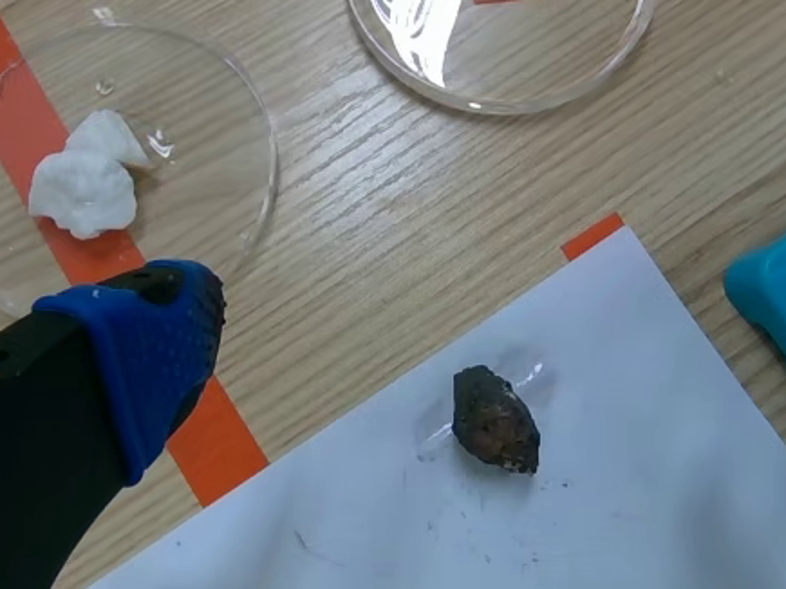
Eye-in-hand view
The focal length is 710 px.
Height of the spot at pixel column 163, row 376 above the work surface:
90 mm.
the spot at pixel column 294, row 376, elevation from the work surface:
0 mm.
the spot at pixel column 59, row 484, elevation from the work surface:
105 mm.
